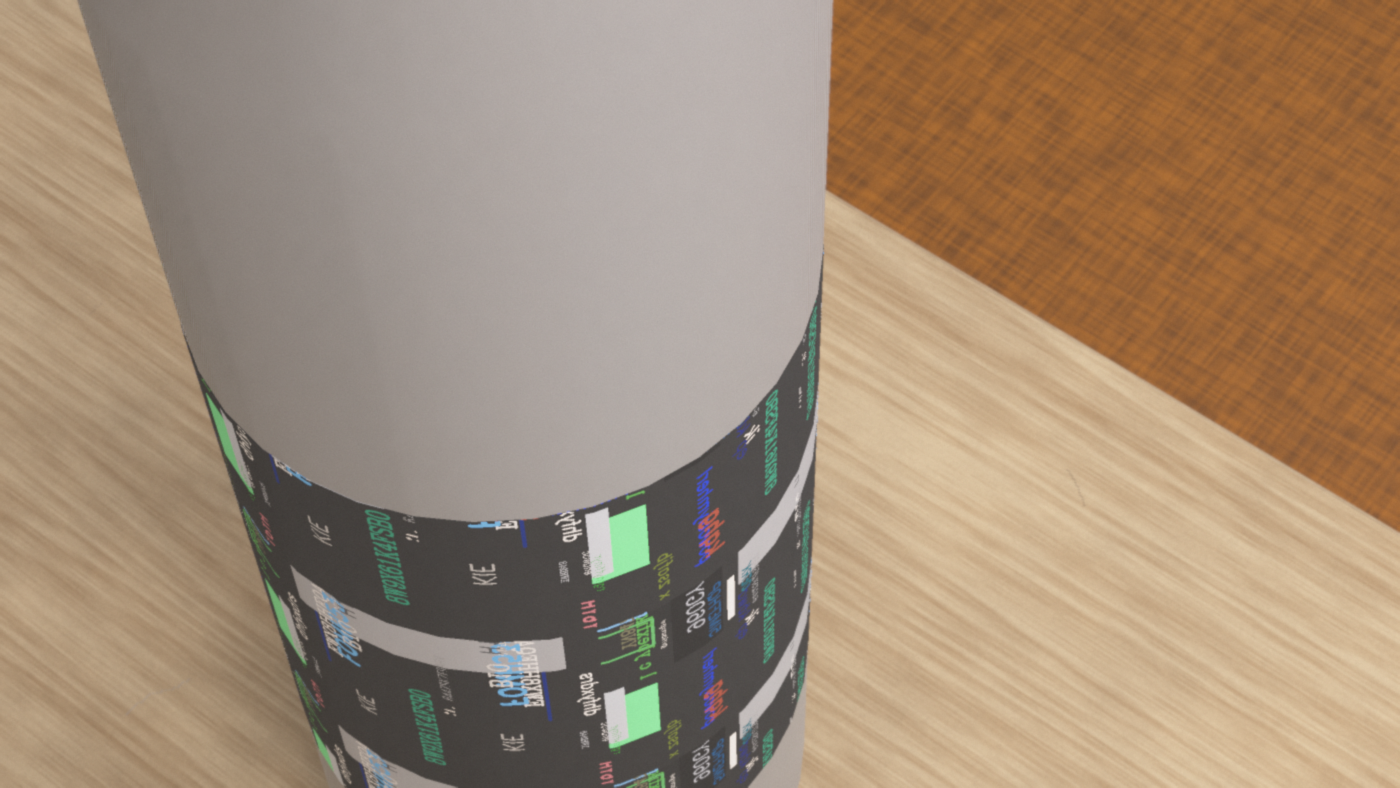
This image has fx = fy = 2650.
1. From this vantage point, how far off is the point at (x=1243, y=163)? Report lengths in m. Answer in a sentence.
Its depth is about 1.323 metres.
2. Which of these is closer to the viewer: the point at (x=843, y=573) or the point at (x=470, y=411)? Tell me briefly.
The point at (x=470, y=411), by the look of it.
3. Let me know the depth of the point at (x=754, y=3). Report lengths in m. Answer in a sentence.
It's roughly 0.280 metres from the lens.
